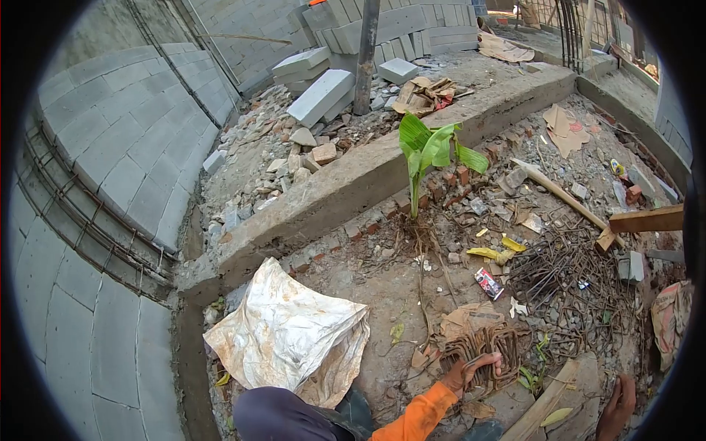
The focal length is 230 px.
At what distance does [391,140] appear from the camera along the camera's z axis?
790 mm

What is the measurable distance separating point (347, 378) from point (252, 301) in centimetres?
39.7

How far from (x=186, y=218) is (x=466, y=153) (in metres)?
1.394

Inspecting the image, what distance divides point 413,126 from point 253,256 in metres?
0.715

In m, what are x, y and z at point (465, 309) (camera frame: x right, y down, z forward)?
(0.332, 0.251, 0.594)

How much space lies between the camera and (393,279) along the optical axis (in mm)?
719

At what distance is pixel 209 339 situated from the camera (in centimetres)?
62.9

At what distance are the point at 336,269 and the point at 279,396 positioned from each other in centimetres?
56.5

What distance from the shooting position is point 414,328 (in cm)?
60.0

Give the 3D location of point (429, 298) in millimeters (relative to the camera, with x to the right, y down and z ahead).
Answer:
(226, 222, 645)

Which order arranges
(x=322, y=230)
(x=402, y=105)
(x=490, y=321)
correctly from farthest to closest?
(x=402, y=105) > (x=322, y=230) > (x=490, y=321)

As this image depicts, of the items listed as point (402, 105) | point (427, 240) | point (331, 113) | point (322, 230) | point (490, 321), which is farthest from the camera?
point (331, 113)

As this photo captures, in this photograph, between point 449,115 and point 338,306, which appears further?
point 449,115

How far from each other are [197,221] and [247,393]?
1.242m

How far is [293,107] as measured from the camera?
103.3 cm

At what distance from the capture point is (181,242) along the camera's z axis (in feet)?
3.087

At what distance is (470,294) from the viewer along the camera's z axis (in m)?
0.625

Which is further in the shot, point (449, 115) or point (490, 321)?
point (449, 115)

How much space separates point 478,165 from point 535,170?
1.604 feet

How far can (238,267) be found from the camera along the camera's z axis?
809 mm

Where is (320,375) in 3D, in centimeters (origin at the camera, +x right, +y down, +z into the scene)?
(-10.4, 44.0, 55.6)

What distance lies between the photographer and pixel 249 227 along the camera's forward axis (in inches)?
31.24

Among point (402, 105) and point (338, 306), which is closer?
point (338, 306)
